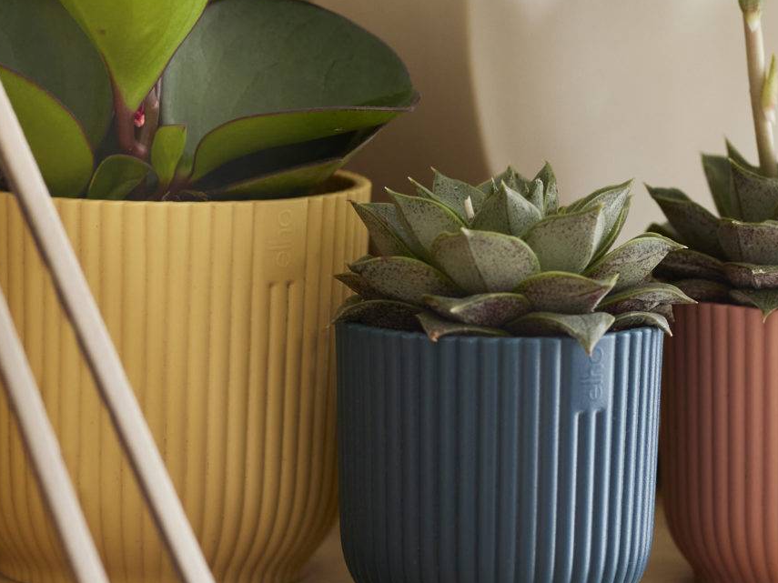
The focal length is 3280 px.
- the point at [417, 503] z-depth (cm): 69.8
- the yellow ribbed plant pot at [185, 371] / the point at [234, 103] distance (cm): 6.5
- the blue ribbed plant pot at [498, 477] observed depth (cm): 69.0
- range to the yellow ribbed plant pot at [185, 371] (cm): 71.8
